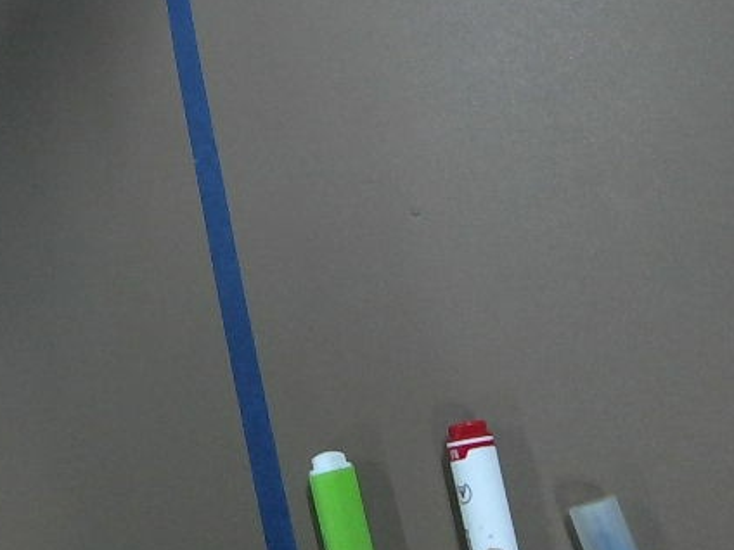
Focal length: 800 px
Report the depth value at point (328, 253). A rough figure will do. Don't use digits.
Two hundred ninety-seven millimetres.
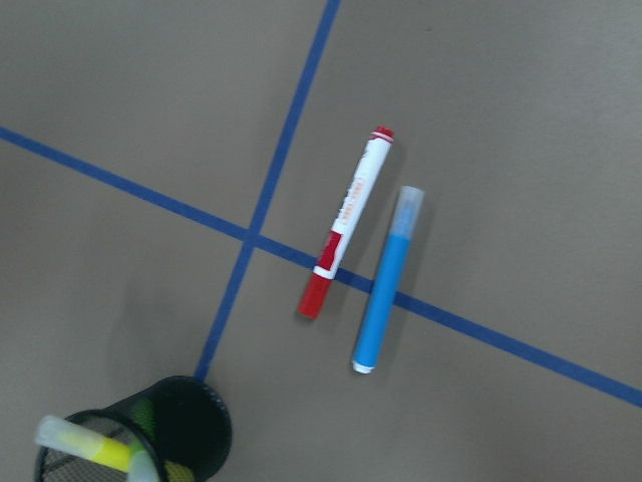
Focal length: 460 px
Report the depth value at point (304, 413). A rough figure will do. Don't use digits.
Three hundred thirty-nine millimetres.
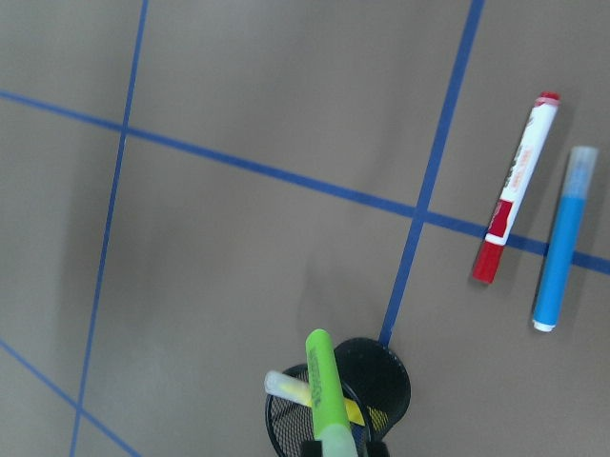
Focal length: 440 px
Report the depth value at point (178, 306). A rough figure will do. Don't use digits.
Five hundred twenty-three millimetres.
